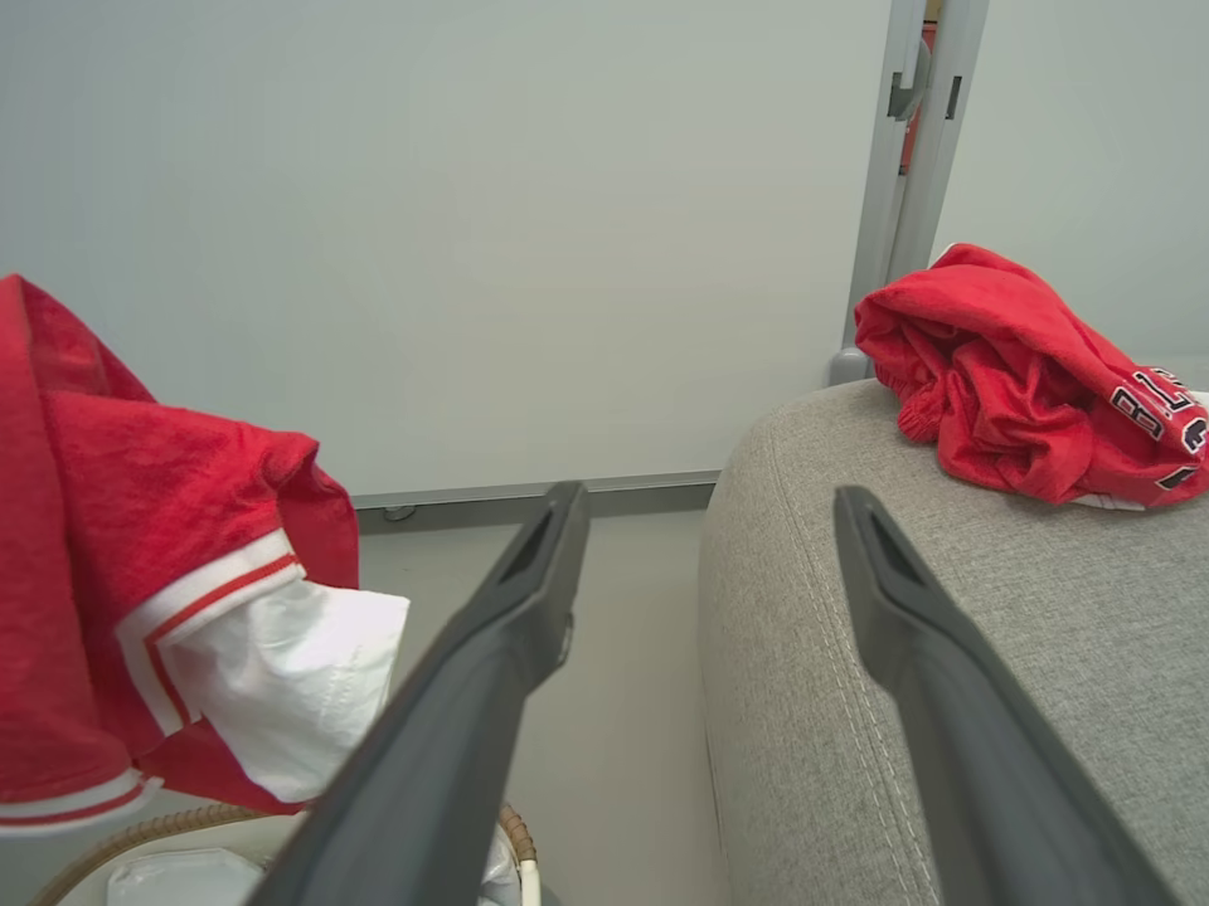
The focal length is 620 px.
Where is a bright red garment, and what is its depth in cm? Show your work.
Position in the image: (1055, 423)
Opposite edges: (869, 295), (1188, 499)
Span in the image = √((1188 - 869)² + (499 - 295)²) = 379 px
Physical span ≈ 17.0 cm
Depth = focal length × physical span / span in the image = 620 × 17.0 / 379 = 27.8 cm
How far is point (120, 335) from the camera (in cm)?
58.3
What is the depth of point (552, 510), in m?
0.101
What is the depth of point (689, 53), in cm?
51.0
